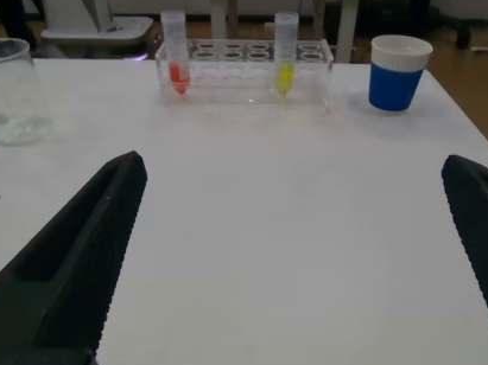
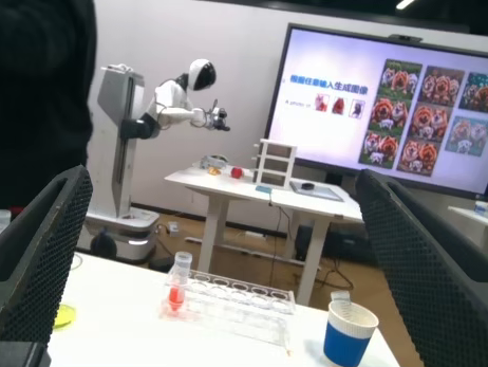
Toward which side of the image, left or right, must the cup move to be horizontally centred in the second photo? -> left
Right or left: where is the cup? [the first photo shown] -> right
